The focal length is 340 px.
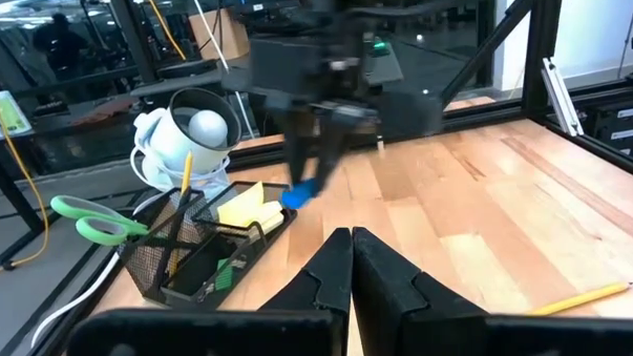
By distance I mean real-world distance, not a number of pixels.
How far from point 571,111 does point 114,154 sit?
3.571 m

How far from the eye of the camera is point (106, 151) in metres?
3.238

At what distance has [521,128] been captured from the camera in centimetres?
63.1

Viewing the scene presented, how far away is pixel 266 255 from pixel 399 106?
28.3 cm

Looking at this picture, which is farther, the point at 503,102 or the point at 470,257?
the point at 503,102

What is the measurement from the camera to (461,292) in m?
0.332

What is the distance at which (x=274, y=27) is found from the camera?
23.0 cm

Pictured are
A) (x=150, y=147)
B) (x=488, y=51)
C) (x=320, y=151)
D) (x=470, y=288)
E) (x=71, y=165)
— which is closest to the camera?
(x=320, y=151)

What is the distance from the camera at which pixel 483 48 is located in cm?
60.4

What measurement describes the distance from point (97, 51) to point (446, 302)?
3.685m

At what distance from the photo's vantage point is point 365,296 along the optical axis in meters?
0.080

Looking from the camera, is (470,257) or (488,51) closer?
(470,257)

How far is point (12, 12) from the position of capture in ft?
9.218

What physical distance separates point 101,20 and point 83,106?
119.0cm

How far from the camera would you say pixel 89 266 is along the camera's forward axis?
6.331 feet

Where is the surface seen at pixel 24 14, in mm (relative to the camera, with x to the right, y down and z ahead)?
(-2408, -1351, 2825)

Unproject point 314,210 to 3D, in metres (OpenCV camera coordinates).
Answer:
(-0.003, 0.049, 0.515)

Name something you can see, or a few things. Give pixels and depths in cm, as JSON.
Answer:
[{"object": "black organizer", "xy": [195, 252], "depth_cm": 41.8}, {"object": "scissors", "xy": [105, 217], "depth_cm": 33.3}]
